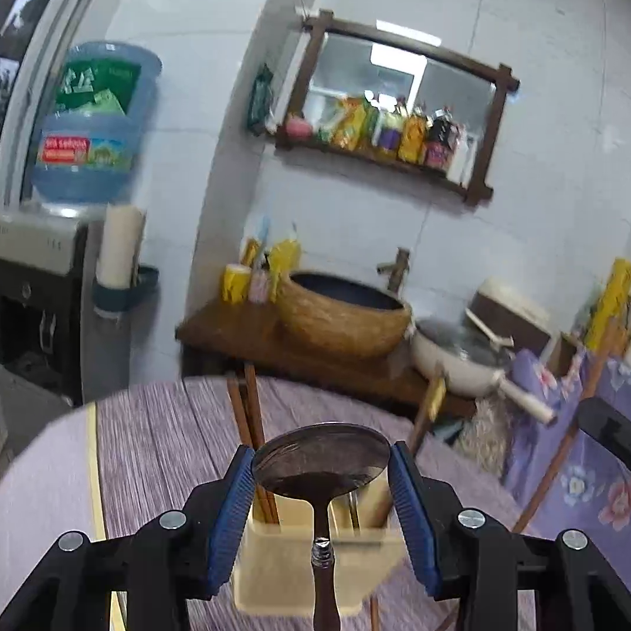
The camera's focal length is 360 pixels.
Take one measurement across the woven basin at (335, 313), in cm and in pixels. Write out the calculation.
Actual size ~ 33.7 cm
Edges: (277, 299), (404, 331)
Size in the image = sqrt((404 - 277)**2 + (331 - 299)**2) = 131 px
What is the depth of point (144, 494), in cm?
37.4
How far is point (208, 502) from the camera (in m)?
0.08
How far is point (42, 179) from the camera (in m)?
0.54
